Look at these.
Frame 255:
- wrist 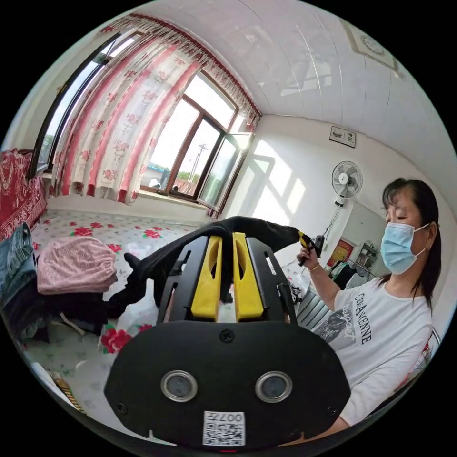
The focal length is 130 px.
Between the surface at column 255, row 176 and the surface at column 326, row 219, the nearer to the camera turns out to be the surface at column 326, row 219.
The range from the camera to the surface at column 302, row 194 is 6 feet.
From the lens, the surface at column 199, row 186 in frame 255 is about 7 feet away.
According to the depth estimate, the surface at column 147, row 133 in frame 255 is 3 feet from the camera.
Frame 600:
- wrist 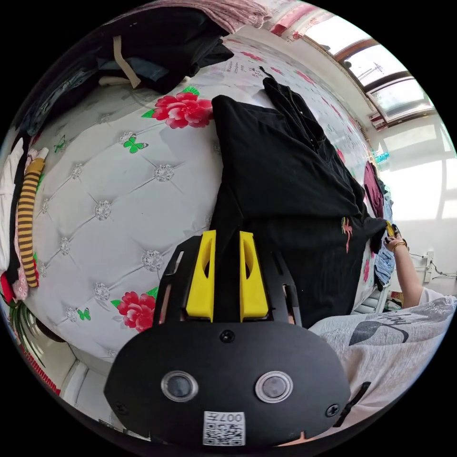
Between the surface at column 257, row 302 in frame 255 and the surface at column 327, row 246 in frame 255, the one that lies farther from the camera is the surface at column 327, row 246 in frame 255.
